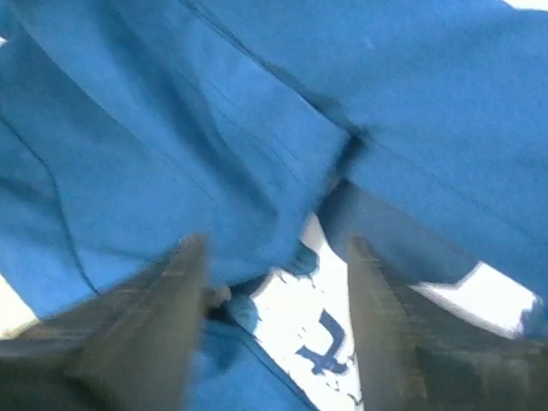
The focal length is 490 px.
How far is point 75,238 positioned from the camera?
244 mm

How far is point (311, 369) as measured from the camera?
0.198m

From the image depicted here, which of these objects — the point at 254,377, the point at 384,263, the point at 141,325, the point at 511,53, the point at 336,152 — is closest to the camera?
the point at 141,325

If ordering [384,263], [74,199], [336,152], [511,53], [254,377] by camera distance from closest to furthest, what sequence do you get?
[384,263] → [511,53] → [336,152] → [254,377] → [74,199]

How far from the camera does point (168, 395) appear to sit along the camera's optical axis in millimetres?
106

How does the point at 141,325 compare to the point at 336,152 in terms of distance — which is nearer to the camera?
the point at 141,325

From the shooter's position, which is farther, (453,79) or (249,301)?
(249,301)

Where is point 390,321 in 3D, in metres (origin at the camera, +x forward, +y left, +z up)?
(0.083, -0.020, -0.020)

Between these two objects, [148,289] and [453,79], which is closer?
[148,289]

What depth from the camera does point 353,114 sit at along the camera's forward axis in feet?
0.571

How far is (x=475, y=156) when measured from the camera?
0.509ft

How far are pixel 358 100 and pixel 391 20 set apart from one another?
30mm

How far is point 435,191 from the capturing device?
6.48 inches

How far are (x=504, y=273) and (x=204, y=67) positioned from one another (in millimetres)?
142

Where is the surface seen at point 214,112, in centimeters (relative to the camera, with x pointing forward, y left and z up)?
(20.5, 2.5, 3.9)

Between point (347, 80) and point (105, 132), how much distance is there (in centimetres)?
12.8

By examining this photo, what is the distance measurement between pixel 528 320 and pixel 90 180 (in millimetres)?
202

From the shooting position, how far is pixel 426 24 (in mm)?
162

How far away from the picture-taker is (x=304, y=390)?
20.0 centimetres

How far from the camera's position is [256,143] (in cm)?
19.6

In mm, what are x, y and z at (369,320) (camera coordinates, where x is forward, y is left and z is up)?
(95, -19, -22)

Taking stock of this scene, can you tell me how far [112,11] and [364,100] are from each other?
0.122m
